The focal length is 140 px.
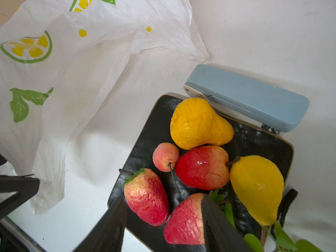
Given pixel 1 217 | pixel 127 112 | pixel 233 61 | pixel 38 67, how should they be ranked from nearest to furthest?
pixel 1 217 < pixel 38 67 < pixel 233 61 < pixel 127 112

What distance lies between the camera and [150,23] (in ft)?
0.721

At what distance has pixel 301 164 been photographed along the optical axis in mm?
189

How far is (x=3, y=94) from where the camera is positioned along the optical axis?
160 mm

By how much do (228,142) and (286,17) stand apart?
228 millimetres

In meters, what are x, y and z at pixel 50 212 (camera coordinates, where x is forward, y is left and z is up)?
(0.279, 0.236, -0.162)

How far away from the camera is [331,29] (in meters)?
0.215

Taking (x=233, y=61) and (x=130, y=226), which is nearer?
(x=130, y=226)

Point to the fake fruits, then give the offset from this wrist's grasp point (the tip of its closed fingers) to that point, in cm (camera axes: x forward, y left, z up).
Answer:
(201, 166), offset (7.6, -4.4, 0.3)

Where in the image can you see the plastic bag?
[22, 76]

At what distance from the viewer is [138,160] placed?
23.3cm

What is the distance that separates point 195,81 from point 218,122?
6.6 centimetres

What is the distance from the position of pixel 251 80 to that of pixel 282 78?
0.288ft

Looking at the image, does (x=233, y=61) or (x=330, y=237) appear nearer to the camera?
(x=330, y=237)

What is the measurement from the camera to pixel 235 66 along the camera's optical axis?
243 millimetres

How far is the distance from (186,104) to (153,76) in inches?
5.38

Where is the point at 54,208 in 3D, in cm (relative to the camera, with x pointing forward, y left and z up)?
(27.9, 22.9, -15.5)

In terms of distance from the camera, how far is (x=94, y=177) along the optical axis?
0.884 feet

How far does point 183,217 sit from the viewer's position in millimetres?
163
